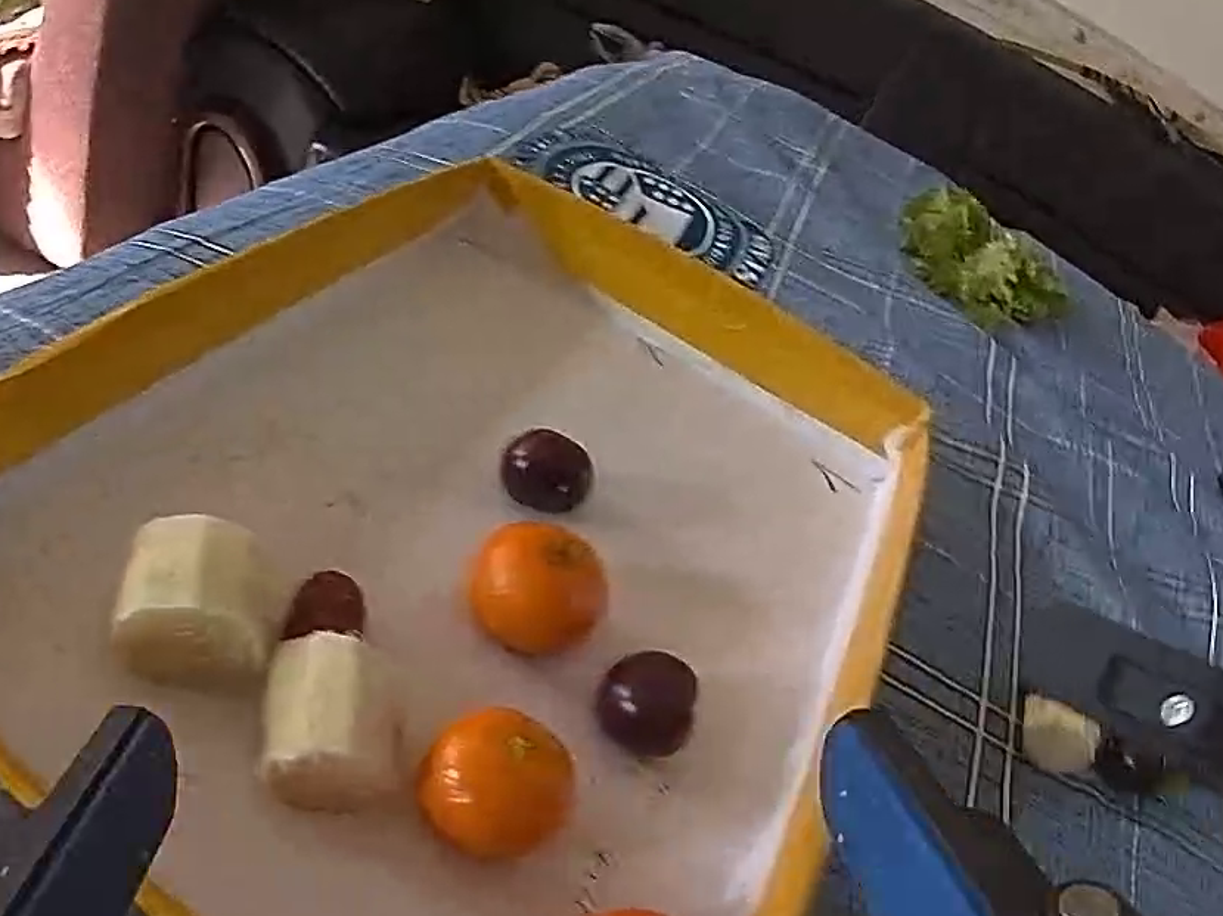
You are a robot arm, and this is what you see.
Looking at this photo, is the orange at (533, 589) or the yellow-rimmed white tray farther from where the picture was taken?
The yellow-rimmed white tray.
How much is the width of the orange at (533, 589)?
3.7 centimetres.
